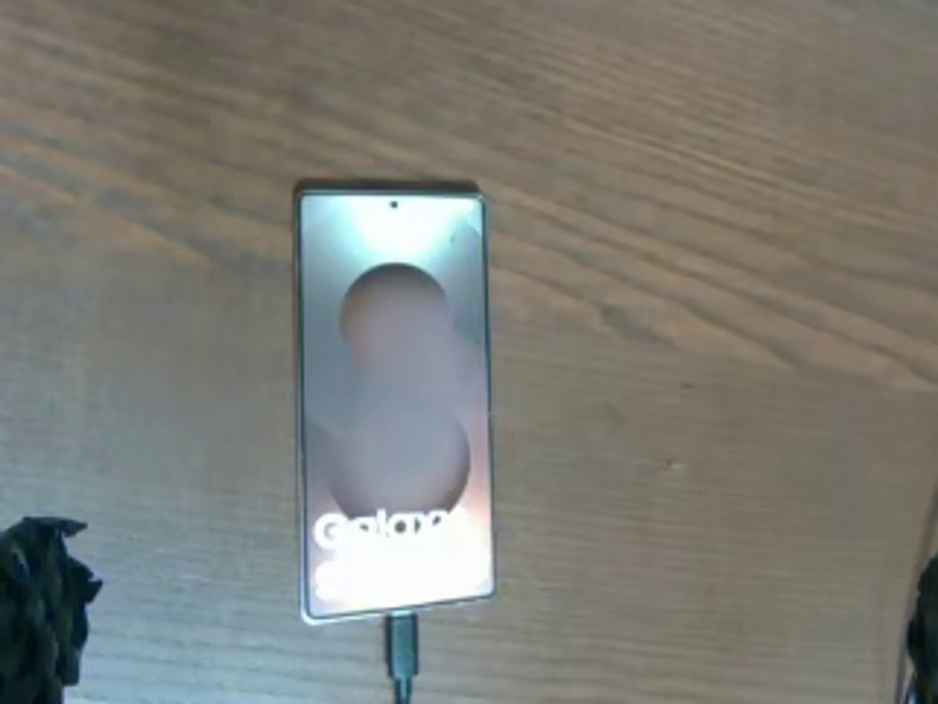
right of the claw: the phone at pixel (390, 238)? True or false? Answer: false
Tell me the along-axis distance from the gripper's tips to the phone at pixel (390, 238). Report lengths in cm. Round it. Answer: 27 centimetres
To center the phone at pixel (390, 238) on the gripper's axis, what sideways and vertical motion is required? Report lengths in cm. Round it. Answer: left: 4 centimetres / down: 8 centimetres
